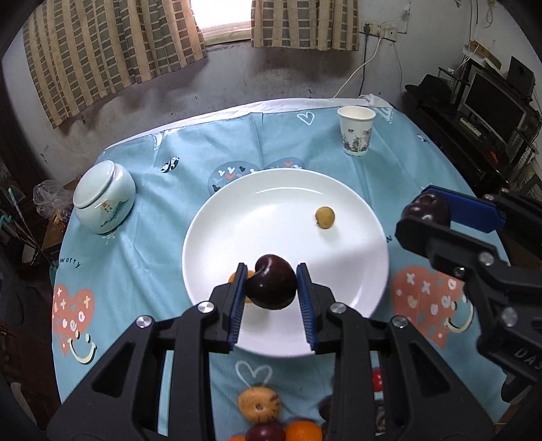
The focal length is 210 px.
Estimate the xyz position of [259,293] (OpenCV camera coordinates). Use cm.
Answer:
(-0.6, 4.3, 11.0)

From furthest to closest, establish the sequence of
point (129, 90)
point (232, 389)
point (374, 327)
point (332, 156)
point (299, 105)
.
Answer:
point (129, 90)
point (299, 105)
point (332, 156)
point (232, 389)
point (374, 327)

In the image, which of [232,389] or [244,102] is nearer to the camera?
[232,389]

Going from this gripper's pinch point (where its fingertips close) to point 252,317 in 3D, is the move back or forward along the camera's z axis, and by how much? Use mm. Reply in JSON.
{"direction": "forward", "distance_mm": 87}

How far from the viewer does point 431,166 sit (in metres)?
0.332

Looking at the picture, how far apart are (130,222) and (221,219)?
0.179m

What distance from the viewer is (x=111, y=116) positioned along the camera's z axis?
0.725 metres

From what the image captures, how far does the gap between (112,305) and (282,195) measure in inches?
12.32

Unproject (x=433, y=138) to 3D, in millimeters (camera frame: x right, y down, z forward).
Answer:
(862, -402, 796)

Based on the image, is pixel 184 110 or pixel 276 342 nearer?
pixel 276 342

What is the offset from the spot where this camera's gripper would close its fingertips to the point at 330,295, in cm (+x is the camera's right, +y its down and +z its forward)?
(2.8, 0.3, -4.1)

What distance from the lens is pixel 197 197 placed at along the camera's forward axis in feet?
1.067

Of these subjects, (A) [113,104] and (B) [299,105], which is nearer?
(B) [299,105]

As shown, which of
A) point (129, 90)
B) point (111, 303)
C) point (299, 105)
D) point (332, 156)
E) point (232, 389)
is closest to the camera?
point (232, 389)

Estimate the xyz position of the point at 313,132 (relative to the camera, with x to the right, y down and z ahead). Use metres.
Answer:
(0.090, -0.172, 0.406)

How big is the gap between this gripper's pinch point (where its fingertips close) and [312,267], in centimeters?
13.4

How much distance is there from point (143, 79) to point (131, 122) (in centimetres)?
35.3

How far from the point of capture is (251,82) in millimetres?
828

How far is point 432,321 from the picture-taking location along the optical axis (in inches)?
7.51

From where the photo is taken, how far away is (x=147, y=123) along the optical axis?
2.749 ft

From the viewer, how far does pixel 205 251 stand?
0.258 meters

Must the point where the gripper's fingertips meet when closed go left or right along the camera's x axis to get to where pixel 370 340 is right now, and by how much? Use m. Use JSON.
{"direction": "right", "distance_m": 0.038}

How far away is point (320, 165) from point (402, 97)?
113.3 centimetres

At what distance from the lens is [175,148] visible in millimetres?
403

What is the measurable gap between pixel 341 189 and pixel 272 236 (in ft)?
0.391

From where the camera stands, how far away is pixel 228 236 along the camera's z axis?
10.98 inches

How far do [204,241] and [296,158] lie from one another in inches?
8.55
